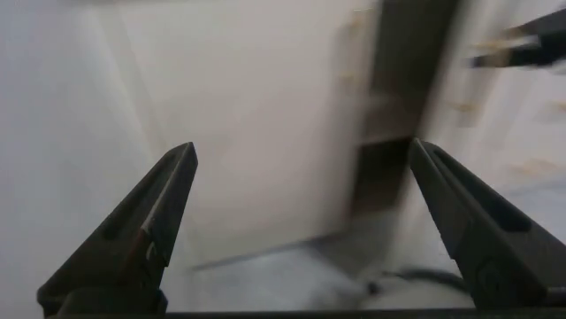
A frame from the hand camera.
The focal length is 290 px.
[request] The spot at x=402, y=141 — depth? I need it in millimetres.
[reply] Approximately 681 millimetres
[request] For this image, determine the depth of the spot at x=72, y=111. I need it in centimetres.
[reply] Approximately 28.0 centimetres
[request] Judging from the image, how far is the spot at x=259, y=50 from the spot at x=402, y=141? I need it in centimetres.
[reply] Approximately 41.6 centimetres
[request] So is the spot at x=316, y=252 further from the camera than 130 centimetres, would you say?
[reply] No
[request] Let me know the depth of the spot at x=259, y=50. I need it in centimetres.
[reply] Approximately 45.1 centimetres
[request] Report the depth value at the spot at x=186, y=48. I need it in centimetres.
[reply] Approximately 41.3 centimetres
